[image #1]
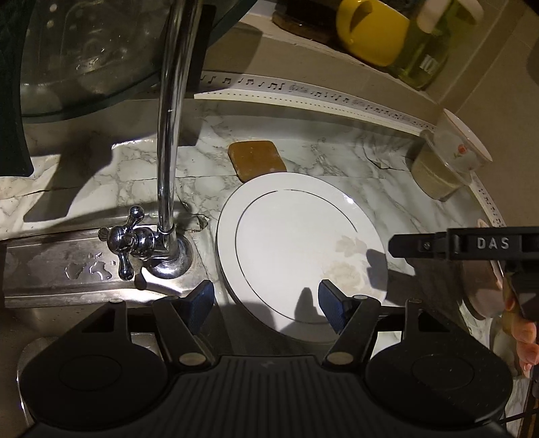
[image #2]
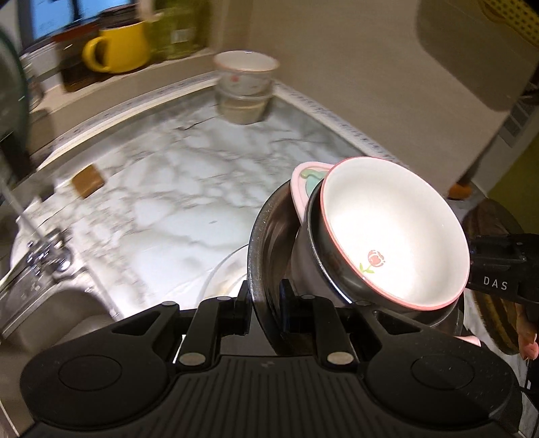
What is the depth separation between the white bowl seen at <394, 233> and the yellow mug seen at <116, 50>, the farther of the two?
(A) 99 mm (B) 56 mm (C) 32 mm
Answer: A
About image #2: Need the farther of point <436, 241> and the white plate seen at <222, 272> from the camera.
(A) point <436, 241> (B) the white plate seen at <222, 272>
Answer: B
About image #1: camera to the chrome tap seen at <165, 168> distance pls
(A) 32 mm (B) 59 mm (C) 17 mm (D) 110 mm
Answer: D
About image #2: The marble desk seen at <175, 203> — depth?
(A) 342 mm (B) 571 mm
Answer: A
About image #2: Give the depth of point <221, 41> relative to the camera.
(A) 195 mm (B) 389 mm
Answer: B
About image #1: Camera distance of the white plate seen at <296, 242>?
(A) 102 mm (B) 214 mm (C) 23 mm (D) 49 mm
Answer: B
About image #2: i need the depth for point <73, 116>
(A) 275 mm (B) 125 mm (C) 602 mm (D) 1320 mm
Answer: A
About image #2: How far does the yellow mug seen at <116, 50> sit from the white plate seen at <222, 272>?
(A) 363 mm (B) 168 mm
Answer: A
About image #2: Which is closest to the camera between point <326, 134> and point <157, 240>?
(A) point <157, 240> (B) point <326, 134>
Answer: A
